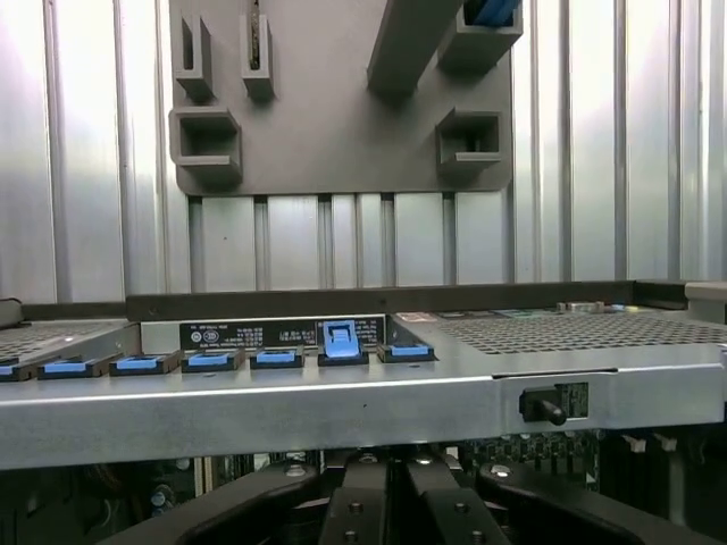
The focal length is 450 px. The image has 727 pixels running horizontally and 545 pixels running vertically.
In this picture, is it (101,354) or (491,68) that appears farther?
(491,68)

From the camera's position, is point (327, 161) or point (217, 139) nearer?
point (217, 139)

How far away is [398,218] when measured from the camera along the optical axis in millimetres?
286

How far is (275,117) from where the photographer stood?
0.275 meters

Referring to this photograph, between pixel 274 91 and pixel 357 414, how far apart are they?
224 mm

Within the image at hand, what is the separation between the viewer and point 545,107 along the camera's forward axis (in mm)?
294

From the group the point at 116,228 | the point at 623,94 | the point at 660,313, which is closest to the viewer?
the point at 660,313

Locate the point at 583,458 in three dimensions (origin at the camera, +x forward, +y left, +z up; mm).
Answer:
(280, -140, -114)

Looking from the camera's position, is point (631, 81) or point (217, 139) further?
point (631, 81)

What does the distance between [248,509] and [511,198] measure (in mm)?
258

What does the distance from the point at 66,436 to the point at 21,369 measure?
3.4 centimetres

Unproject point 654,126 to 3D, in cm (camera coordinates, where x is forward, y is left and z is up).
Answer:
(30.1, -19.9, 10.3)

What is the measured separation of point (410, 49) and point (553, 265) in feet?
0.536

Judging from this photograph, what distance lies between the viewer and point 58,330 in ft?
0.753

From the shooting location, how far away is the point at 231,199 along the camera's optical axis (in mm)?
277

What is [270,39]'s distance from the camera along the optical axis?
0.866 feet

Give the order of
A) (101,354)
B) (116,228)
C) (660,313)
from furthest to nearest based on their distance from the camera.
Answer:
(116,228), (660,313), (101,354)

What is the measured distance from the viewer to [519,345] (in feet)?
0.524

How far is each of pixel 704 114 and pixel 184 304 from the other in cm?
36.5

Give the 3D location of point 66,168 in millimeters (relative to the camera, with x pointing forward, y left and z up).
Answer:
(267, 179, 66)

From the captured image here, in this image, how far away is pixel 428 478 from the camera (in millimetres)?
98

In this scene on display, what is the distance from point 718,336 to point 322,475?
0.518 feet

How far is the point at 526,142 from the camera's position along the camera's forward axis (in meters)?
0.293
